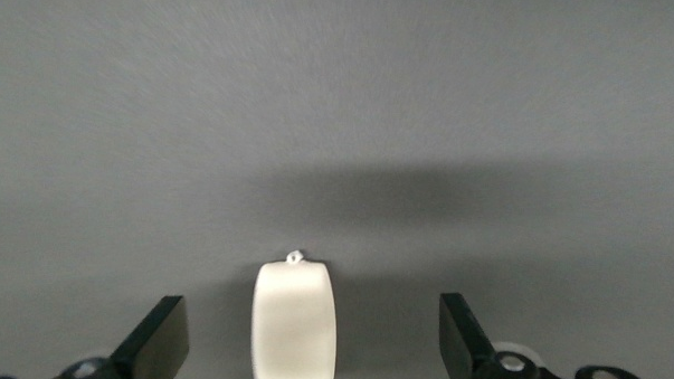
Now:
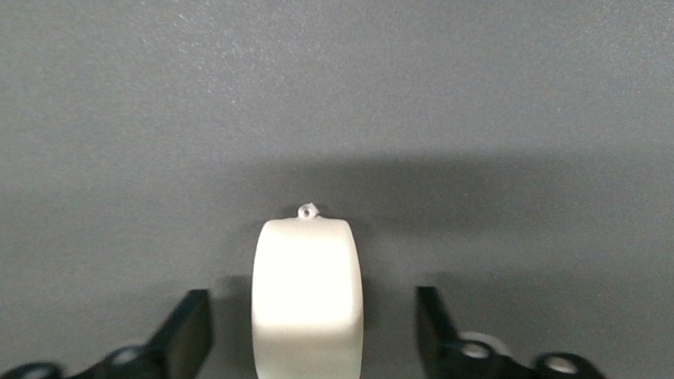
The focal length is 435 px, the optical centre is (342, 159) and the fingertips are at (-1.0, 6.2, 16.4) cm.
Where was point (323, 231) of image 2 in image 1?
[306, 273]
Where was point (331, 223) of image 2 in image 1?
[312, 266]
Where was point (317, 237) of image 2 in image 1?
[302, 277]
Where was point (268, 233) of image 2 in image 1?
[264, 274]
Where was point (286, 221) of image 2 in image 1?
[278, 265]
